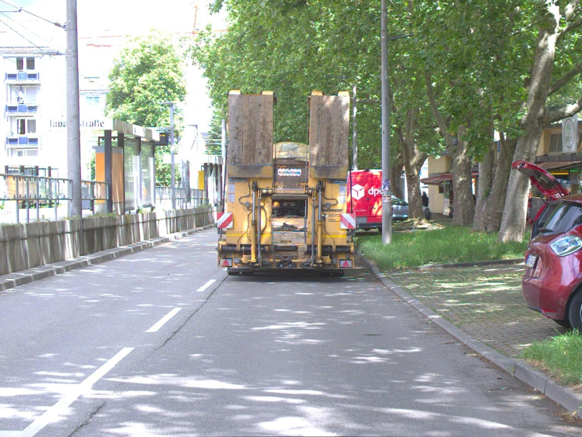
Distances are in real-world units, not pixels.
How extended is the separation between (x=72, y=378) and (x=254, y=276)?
1385 cm

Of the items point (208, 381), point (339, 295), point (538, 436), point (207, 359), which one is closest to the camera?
point (538, 436)

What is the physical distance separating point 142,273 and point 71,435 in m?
16.8

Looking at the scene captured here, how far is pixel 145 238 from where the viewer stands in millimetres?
37514

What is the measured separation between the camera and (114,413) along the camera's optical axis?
9037 mm

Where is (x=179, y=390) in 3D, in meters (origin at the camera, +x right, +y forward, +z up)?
(-0.91, 10.14, -1.39)

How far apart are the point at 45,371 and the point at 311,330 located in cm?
442

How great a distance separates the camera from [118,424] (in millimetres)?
8573

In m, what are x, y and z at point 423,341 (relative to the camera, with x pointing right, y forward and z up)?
(1.46, 13.73, -1.34)

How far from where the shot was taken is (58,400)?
963 centimetres

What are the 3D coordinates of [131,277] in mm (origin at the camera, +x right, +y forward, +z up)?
(-3017, 23649, -1104)

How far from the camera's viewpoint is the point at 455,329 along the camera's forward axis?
14706 mm

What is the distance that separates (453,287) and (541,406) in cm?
1126

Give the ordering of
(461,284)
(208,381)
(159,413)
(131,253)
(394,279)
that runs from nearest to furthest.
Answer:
(159,413), (208,381), (461,284), (394,279), (131,253)

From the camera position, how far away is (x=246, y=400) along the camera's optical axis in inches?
387

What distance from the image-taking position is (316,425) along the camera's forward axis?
8.66 meters

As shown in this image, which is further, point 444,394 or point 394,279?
point 394,279

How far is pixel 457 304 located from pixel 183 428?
998 cm

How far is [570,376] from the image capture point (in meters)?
9.86

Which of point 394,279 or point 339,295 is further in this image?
point 394,279

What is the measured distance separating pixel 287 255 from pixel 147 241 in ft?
48.2

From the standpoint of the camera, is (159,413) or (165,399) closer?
(159,413)

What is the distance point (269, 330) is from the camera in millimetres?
14951
